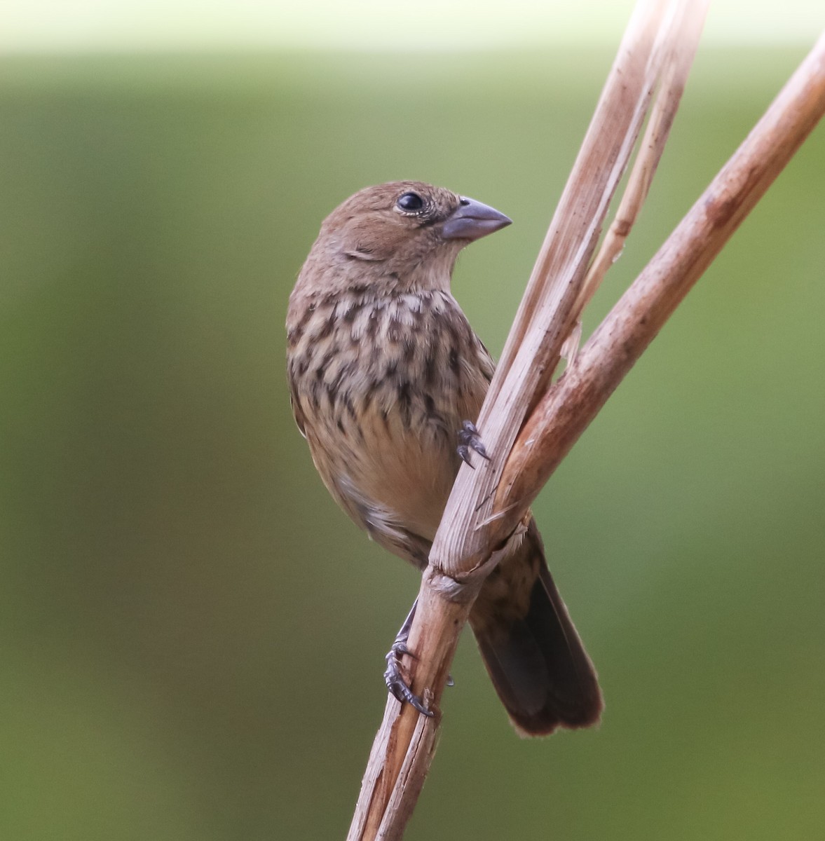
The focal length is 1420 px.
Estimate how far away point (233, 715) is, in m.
0.276
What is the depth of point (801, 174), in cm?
26.2
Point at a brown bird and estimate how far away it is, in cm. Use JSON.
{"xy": [417, 420], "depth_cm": 21.9}
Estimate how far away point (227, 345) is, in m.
0.279
